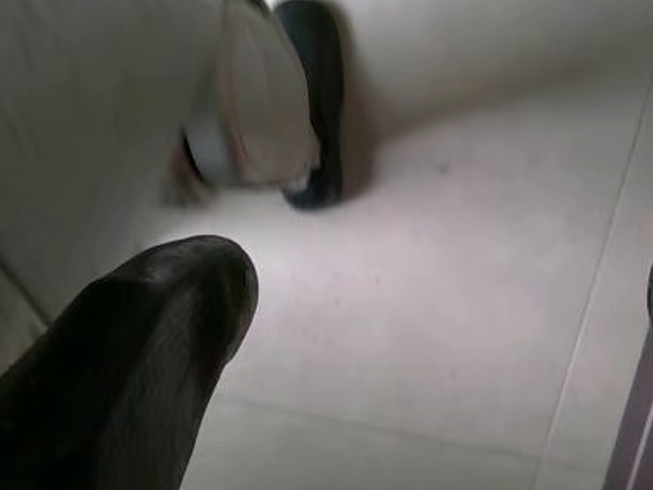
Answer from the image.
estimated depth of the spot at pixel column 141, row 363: 6.6 centimeters
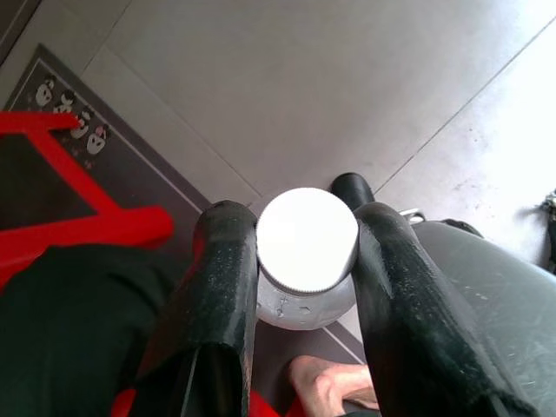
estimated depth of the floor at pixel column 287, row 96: 62.6 centimeters
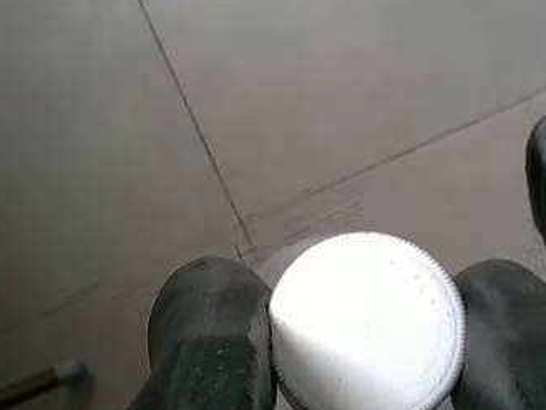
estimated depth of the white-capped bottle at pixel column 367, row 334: 8.5 centimeters
